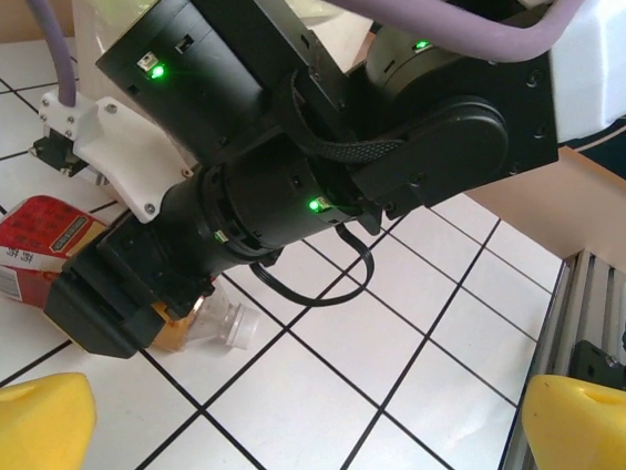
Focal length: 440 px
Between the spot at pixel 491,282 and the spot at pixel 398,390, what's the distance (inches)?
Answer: I get 8.6in.
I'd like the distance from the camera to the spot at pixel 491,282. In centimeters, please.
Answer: It's about 51.9cm away.
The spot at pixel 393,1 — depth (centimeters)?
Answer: I'd say 9.3cm.
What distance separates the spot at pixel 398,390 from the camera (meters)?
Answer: It's about 0.367m away.
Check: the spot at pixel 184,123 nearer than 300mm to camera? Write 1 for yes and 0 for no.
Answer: 1
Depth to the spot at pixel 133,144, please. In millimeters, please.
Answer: Its depth is about 233mm.
